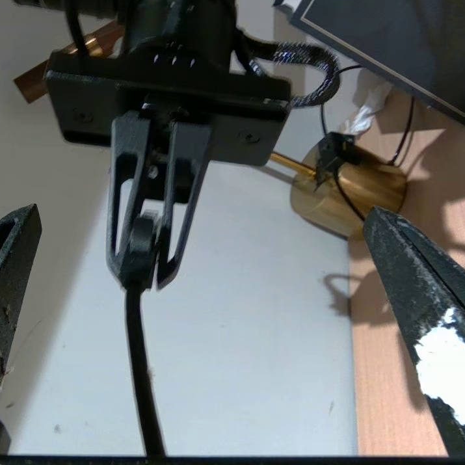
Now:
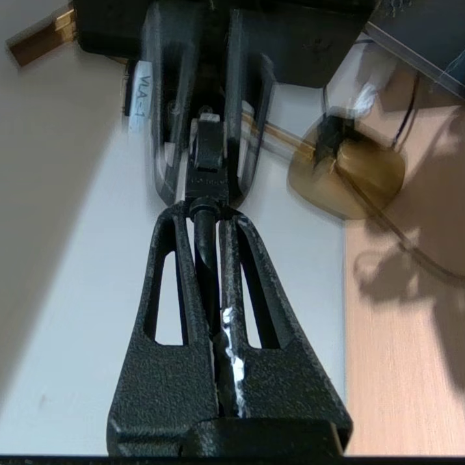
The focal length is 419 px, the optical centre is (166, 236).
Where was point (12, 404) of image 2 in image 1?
[27, 433]
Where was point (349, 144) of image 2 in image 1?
[348, 168]
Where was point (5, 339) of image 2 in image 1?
[19, 368]
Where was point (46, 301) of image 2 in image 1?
[58, 329]
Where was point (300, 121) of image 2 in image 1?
[299, 144]
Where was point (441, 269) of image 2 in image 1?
hidden
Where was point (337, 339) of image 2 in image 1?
[346, 359]
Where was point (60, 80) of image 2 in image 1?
hidden
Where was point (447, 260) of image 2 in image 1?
hidden
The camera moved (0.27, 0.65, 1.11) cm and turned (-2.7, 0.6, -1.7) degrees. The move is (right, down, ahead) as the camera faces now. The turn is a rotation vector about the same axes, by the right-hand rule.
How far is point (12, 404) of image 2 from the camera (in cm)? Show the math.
Match in image 1: (27, 433)
Lens distortion: small
Corrected for the turn = (27, 433) rotated by (2.7, -0.6, 1.7) degrees = (20, 406)
Shift in x = 20 − 12 = 8 px, too small to triangulate
Depth ≈ 35.0 cm
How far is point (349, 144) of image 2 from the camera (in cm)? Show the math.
Match in image 1: (348, 168)
Lens distortion: small
Corrected for the turn = (348, 168) rotated by (2.7, -0.6, 1.7) degrees = (347, 153)
Shift in y = 153 − 144 = 9 px, too small to triangulate
Depth ≈ 49.9 cm
